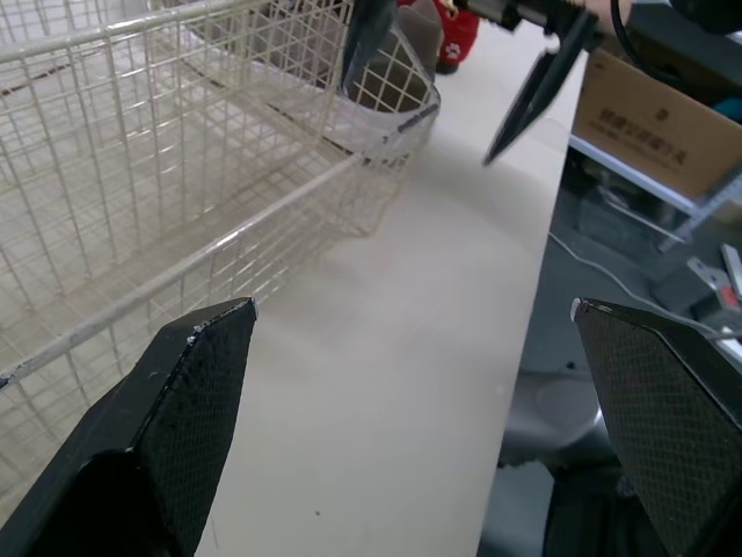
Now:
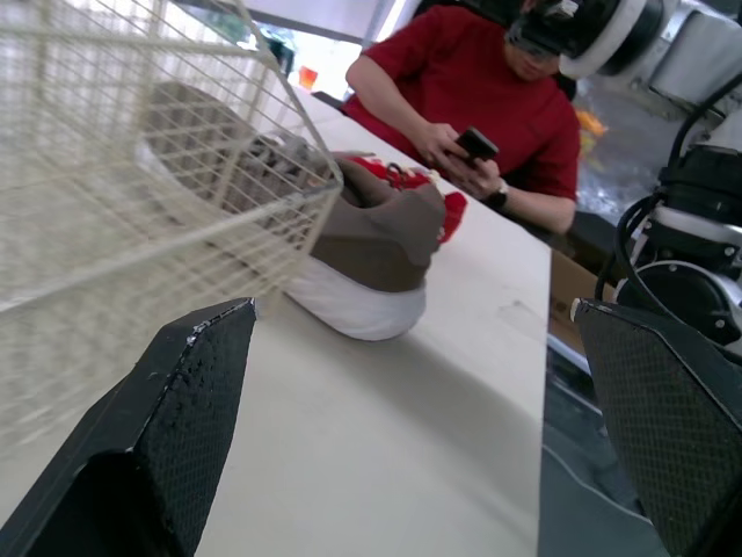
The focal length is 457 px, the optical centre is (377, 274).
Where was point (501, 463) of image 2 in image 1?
[503, 249]
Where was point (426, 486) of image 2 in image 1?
[434, 267]
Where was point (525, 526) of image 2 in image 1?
[520, 292]
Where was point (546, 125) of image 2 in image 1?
out of view
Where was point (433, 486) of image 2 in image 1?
[440, 267]
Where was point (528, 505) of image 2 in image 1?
[524, 278]
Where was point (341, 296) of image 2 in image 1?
[352, 122]
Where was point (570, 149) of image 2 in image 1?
out of view
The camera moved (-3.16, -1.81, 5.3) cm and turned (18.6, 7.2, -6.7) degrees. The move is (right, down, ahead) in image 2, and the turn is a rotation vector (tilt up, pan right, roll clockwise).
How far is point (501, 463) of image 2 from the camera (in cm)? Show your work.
Match in image 1: (503, 249)
Lens distortion: small
Corrected for the turn = (503, 249) rotated by (-18.6, -7.2, 6.7) degrees = (440, 411)
Shift in x = 440 − 501 = -61 px
Pixels from centre = 440 − 377 = 63 px
Depth = (focal length × move right − pixels from centre × move ahead) ÷ shift = (457 × (-3.16) − 63 × 5.3) ÷ (-61) = (-1444.12 − 333.9) ÷ (-61) = -1778.02 ÷ (-61) = 29.1 cm
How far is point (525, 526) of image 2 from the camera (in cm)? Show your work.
Match in image 1: (520, 292)
Lens distortion: small
Corrected for the turn = (520, 292) rotated by (-18.6, -7.2, 6.7) degrees = (455, 459)
Shift in x = 455 − 525 = -70 px
Pixels from centre = 455 − 377 = 78 px
Depth = (focal length × move right − pixels from centre × move ahead) ÷ shift = (457 × (-3.16) − 78 × 5.3) ÷ (-70) = (-1444.12 − 413.4) ÷ (-70) = -1857.52 ÷ (-70) = 26.5 cm
